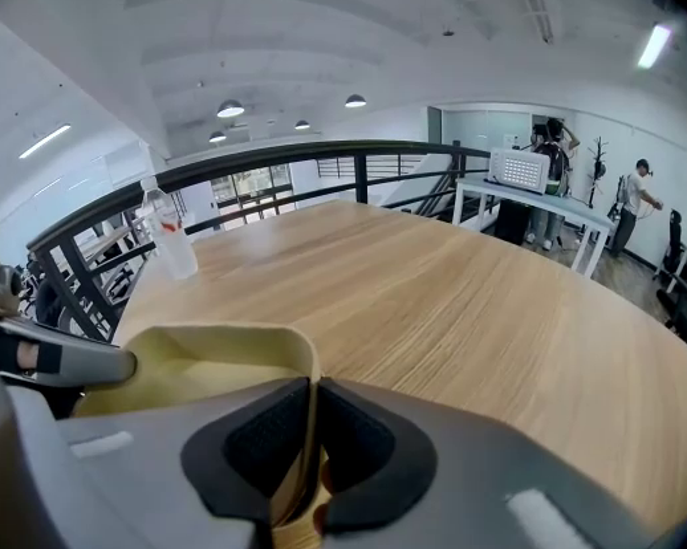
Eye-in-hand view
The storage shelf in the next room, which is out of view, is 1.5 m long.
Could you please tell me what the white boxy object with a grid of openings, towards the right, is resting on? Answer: It is resting on a narrow table with light-coloured legs.
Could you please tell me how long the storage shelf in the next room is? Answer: 1.5 m long
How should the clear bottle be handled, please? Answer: Grip gently and keep upright.
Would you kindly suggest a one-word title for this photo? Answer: Workspace
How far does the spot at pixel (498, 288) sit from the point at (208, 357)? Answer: Looks like 38.4 cm.
